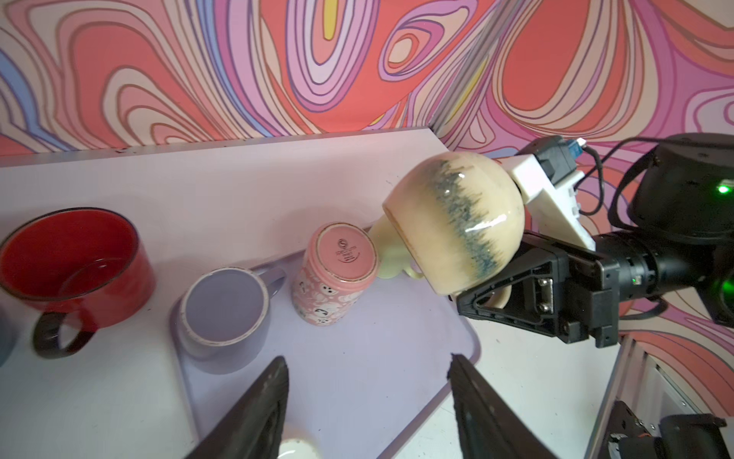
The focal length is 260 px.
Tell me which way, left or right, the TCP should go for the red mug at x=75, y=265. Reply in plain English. To bring the tool in line with the red mug at x=75, y=265, nudge it left.
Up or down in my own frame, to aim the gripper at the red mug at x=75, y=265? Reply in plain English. To aim directly at the red mug at x=75, y=265, the end effector must shift, in its own frame, down.
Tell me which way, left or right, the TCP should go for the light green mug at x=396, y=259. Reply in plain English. To bring the tool in line with the light green mug at x=396, y=259, nudge it right.
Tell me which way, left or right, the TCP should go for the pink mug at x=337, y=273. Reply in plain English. To bring the tool in line with the pink mug at x=337, y=273, nudge it left.
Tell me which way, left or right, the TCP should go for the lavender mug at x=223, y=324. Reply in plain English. To bring the tool in line with the lavender mug at x=223, y=324, nudge it left.
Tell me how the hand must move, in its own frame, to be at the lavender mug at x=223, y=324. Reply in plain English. The fingertips will meet the lavender mug at x=223, y=324 after a gripper-frame move of 13.2 cm left, 9.3 cm down and 11.3 cm forward.
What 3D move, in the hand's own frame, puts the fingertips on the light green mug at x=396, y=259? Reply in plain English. Using the gripper's own axes, the move from the fingertips to the light green mug at x=396, y=259 is 4.5 cm right, 13.1 cm down and 26.8 cm forward.
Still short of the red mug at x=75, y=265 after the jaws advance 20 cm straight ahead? no
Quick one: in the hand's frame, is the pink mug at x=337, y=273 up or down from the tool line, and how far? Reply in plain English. The gripper's vertical error to the pink mug at x=337, y=273, expressed in its own frame, is 7.8 cm down.
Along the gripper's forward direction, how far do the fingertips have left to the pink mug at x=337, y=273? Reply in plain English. The forward offset of the pink mug at x=337, y=273 from the gripper's fingertips along the tool axis is 16.3 cm.
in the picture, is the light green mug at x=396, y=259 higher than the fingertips Yes.
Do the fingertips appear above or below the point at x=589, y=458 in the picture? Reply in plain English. In the picture, the fingertips are above the point at x=589, y=458.
